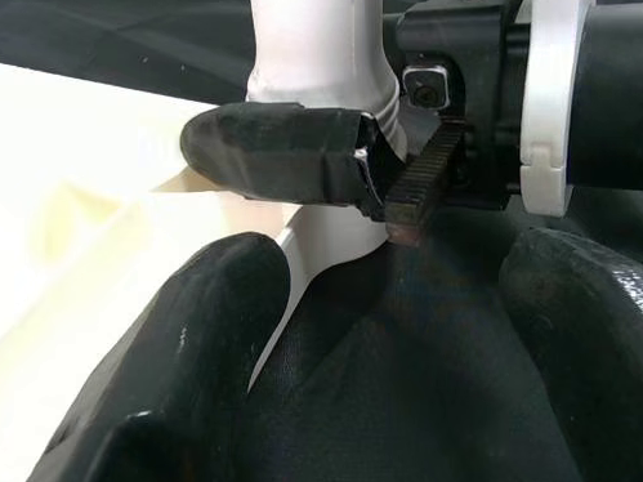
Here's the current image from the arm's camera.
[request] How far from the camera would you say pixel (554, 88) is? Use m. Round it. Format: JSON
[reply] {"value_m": 0.11}
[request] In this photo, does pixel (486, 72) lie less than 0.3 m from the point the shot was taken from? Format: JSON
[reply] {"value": true}
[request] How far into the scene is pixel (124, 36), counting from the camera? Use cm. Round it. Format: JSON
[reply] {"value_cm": 32}
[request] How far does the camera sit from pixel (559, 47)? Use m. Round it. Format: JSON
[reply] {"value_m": 0.11}
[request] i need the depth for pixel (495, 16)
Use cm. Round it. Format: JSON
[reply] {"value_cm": 12}
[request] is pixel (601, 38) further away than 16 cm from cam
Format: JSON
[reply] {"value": false}
